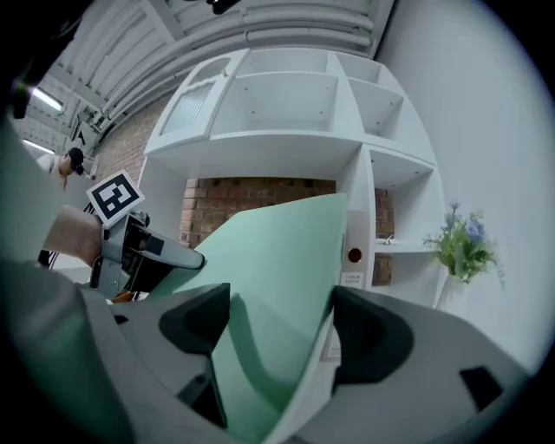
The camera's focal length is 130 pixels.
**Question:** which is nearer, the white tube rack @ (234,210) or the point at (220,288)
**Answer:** Not in frame.

